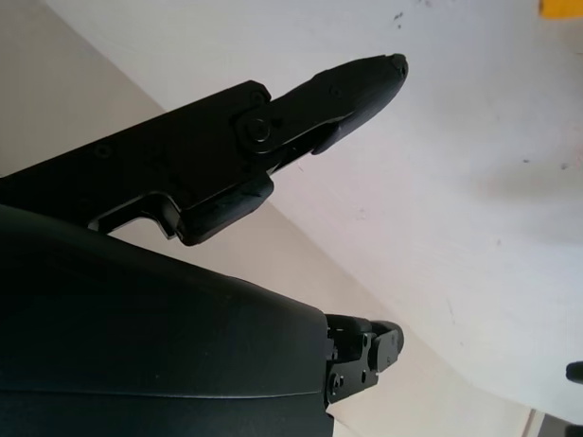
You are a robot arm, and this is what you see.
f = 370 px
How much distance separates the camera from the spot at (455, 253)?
About 460 mm
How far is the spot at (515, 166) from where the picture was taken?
About 304 mm
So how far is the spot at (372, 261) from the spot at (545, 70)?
About 444 mm
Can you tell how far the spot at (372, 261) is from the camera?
About 641 mm
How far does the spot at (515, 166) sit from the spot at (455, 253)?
About 180 mm
